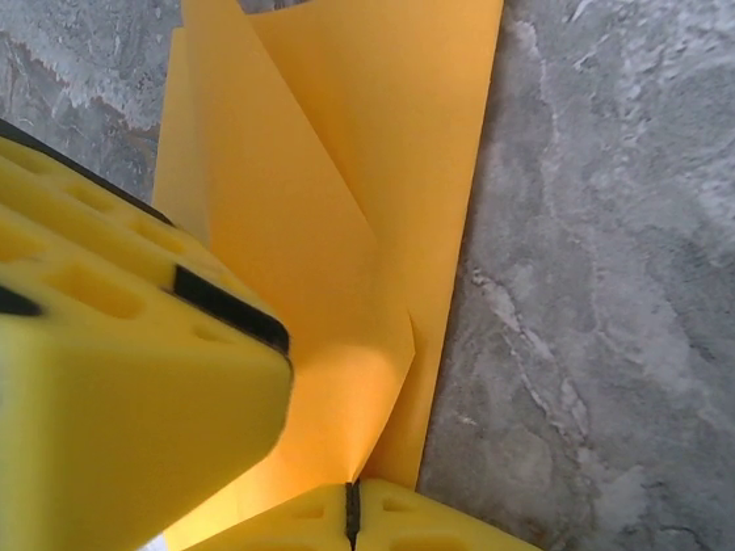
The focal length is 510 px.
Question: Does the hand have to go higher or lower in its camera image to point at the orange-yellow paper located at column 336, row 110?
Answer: up

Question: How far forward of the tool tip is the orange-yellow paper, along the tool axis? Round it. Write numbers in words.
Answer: three centimetres

